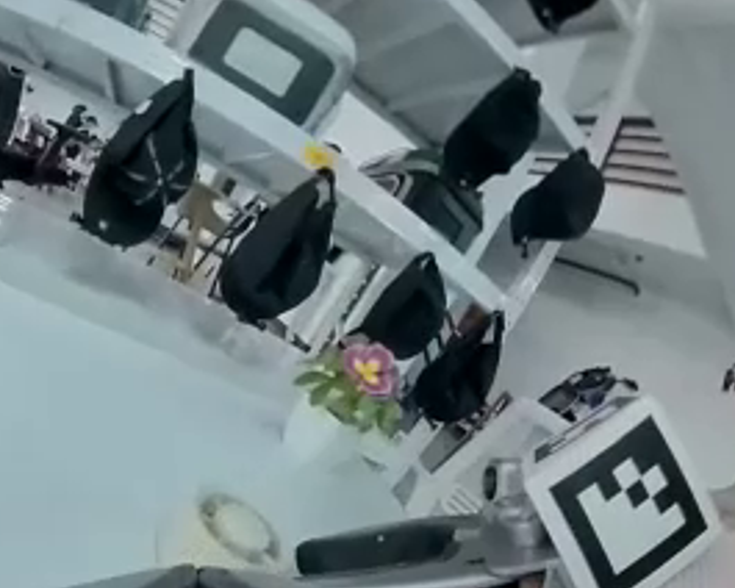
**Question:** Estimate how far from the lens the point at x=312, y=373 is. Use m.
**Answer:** approximately 0.452 m

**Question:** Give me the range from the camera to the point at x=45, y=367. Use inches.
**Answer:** approximately 10.7 in

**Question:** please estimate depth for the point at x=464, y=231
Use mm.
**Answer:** approximately 1171 mm

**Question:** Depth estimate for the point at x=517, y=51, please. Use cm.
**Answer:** approximately 85.7 cm

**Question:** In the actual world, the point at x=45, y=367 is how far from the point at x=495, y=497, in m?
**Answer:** approximately 0.338 m

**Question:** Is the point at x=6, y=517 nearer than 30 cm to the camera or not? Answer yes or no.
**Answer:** yes

